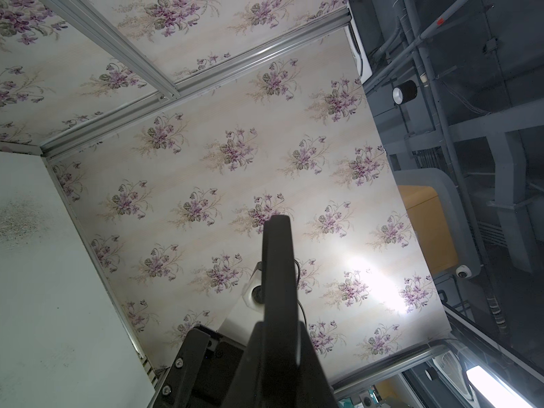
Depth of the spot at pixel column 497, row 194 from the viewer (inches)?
About 73.0 inches
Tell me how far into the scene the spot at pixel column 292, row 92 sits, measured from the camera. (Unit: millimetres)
About 718 millimetres
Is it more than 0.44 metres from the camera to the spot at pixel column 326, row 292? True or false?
True
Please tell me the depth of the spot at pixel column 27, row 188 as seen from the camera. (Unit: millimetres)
About 577 millimetres
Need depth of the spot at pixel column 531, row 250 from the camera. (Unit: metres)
About 1.781 metres
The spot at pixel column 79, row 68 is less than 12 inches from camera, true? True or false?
False
